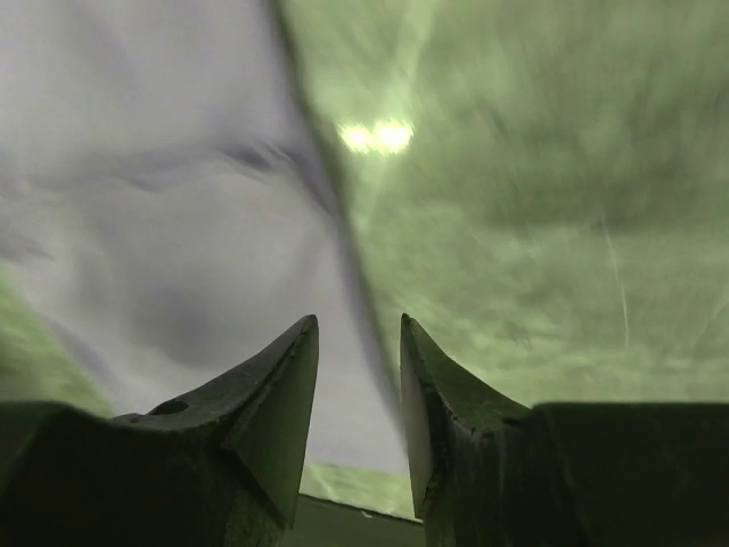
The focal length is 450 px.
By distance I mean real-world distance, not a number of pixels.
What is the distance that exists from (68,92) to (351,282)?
0.157m

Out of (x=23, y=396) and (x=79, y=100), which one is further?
(x=23, y=396)

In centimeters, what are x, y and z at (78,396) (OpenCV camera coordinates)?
(-26.0, 11.0, 39.0)

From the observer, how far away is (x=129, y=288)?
27.7cm

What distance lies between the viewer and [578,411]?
0.110ft

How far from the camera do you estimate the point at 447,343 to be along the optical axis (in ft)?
0.736

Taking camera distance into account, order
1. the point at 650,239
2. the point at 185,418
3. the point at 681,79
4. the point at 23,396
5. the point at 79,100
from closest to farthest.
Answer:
the point at 185,418
the point at 681,79
the point at 650,239
the point at 79,100
the point at 23,396

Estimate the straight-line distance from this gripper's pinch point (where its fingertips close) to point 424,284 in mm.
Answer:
66

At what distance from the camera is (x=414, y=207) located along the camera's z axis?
18.6 cm

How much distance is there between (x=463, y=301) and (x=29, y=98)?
0.228 metres

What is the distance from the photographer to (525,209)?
172 mm

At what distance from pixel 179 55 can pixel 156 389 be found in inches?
10.04

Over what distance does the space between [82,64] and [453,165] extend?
0.546 feet

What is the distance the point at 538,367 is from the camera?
0.709 feet

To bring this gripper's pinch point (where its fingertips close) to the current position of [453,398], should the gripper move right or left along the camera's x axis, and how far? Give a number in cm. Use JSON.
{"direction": "right", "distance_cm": 2.0}

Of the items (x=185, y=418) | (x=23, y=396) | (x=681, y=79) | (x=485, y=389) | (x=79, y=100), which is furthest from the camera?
(x=23, y=396)

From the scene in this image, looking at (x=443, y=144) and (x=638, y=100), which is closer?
(x=638, y=100)

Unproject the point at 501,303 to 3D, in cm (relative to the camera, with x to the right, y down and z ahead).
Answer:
(5.8, 1.5, 20.1)

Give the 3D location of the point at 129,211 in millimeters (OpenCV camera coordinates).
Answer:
(-130, -32, 237)

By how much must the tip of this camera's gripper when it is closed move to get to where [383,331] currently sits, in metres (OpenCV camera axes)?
(0.010, 0.012, 0.083)

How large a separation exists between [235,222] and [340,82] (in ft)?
0.297

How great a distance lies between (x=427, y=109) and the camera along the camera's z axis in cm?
16.2

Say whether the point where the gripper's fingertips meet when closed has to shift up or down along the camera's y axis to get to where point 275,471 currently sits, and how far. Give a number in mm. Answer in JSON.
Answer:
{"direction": "down", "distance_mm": 23}

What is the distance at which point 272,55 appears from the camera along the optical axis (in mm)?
166

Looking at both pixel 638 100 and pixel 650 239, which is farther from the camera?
pixel 650 239

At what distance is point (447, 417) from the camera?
7.0 centimetres

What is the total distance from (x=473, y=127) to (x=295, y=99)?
6.9 centimetres
